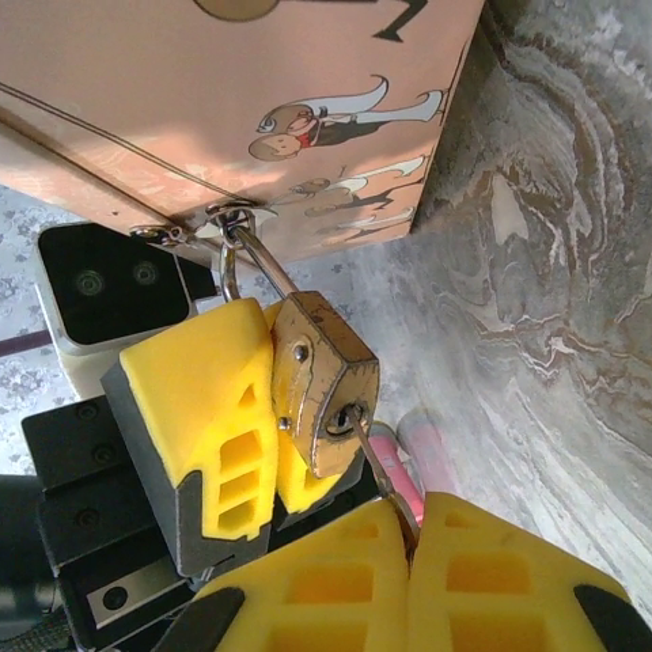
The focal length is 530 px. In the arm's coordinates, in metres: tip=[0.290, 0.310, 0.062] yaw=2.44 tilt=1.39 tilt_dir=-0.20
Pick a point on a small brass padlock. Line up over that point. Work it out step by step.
Small brass padlock: pixel (322, 374)
Going straight down, the gripper lands at: (639, 472)
Error right in the picture: about -0.027 m
Error up in the picture: about 0.013 m
Picture right, in the arm's axes = (cos(yaw), sin(yaw)) = (cos(2.44), sin(2.44)) = (-0.764, 0.645)
Picture up, in the arm's axes = (-sin(yaw), cos(yaw)) = (-0.645, -0.764)
Move = error right * picture right + error up * picture up = -0.027 * (-0.764, 0.645) + 0.013 * (-0.645, -0.764) = (0.012, -0.027) m
Goal = tip + move = (0.290, 0.310) + (0.012, -0.027) = (0.302, 0.283) m
Length of the move = sqrt(0.012^2 + (-0.027)^2) = 0.030 m
Lined up already (within 0.02 m)? 0.030 >= 0.02, so no
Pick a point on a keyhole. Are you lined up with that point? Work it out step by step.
Keyhole: pixel (340, 419)
Going straight down, the gripper lands at: (639, 472)
Error right in the picture: about -0.021 m
Error up in the picture: about 0.003 m
Picture right, in the arm's axes = (cos(yaw), sin(yaw)) = (cos(2.44), sin(2.44)) = (-0.764, 0.645)
Picture up, in the arm's axes = (-sin(yaw), cos(yaw)) = (-0.645, -0.764)
Move = error right * picture right + error up * picture up = -0.021 * (-0.764, 0.645) + 0.003 * (-0.645, -0.764) = (0.014, -0.016) m
Goal = tip + move = (0.290, 0.310) + (0.014, -0.016) = (0.304, 0.294) m
Length of the move = sqrt(0.014^2 + (-0.016)^2) = 0.021 m
Lined up (within 0.02 m)? 0.021 >= 0.02, so no
